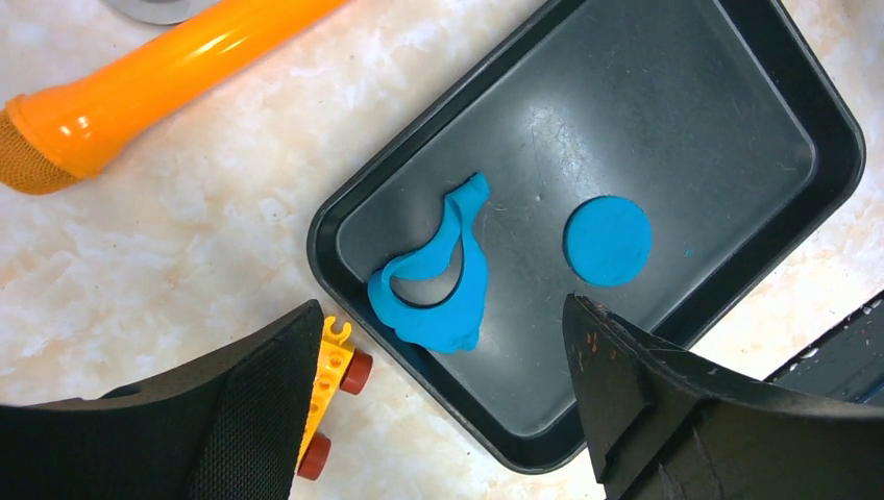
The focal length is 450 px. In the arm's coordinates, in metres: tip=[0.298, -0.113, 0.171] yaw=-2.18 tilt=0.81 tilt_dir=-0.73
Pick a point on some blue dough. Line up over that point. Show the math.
Blue dough: at (440, 327)
Where the gripper would land: (421, 263)
Offset right in the image ~ 0.012 m
Offset up in the image ~ -0.044 m
Image right, in the arm's axes = (cos(yaw), sin(yaw)) = (cos(-2.18), sin(-2.18)) = (-0.572, -0.820)
Image up, in the arm's axes = (-sin(yaw), cos(yaw)) = (0.820, -0.572)
Move = offset right * image right + offset up * image up = 0.012 * (-0.572, -0.820) + (-0.044) * (0.820, -0.572) = (-0.043, 0.015) m
Goal = tip + move = (0.298, -0.113) + (-0.043, 0.015) = (0.255, -0.098) m
Length of the move = sqrt((-0.043)**2 + 0.015**2) = 0.046 m
Lined up before the move (within 0.02 m)? 0.046 >= 0.02, so no
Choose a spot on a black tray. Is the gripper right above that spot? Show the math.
Black tray: at (661, 103)
Where the gripper would land: (421, 263)
Offset right in the image ~ 0.168 m
Offset up in the image ~ 0.110 m
Image right, in the arm's axes = (cos(yaw), sin(yaw)) = (cos(-2.18), sin(-2.18)) = (-0.572, -0.820)
Image up, in the arm's axes = (-sin(yaw), cos(yaw)) = (0.820, -0.572)
Move = offset right * image right + offset up * image up = 0.168 * (-0.572, -0.820) + 0.110 * (0.820, -0.572) = (-0.006, -0.201) m
Goal = tip + move = (0.298, -0.113) + (-0.006, -0.201) = (0.292, -0.314) m
Length of the move = sqrt((-0.006)**2 + (-0.201)**2) = 0.201 m
Lined up (within 0.02 m)? 0.201 >= 0.02, so no
